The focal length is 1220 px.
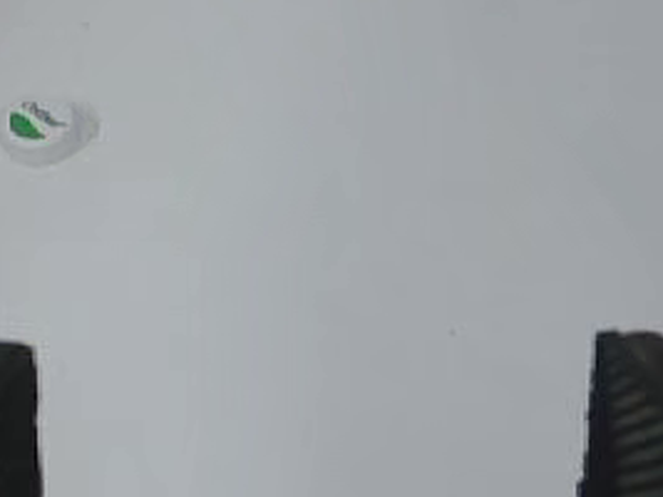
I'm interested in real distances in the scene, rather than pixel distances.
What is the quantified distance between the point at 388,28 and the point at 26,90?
0.17 meters

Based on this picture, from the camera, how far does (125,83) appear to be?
54.0 cm

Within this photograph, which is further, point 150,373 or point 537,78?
point 537,78

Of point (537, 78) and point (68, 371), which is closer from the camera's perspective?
point (68, 371)

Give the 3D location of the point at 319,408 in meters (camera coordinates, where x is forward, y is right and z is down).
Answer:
(0.442, -0.004, 0.057)

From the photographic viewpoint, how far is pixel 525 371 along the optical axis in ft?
1.49

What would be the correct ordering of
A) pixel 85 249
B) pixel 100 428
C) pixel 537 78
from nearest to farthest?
1. pixel 100 428
2. pixel 85 249
3. pixel 537 78

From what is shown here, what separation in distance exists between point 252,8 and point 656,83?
0.19 metres

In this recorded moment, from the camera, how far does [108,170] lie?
1.670 ft

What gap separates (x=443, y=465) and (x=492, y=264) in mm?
91

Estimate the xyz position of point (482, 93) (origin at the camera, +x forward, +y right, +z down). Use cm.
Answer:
(54.4, 6.8, -7.0)

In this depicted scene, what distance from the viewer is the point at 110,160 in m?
0.51

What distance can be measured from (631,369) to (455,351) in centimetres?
35.2

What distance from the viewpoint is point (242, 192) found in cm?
50.4

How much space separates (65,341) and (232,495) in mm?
89

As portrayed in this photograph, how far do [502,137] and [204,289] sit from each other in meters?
0.15

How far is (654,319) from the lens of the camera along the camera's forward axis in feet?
1.54

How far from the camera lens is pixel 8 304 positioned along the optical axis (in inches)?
18.34

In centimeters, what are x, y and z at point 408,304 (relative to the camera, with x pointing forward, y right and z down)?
(47.2, 3.0, 2.1)

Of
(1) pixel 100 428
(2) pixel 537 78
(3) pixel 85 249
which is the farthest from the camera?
(2) pixel 537 78

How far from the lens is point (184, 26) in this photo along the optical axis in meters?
0.56

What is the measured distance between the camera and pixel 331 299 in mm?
472
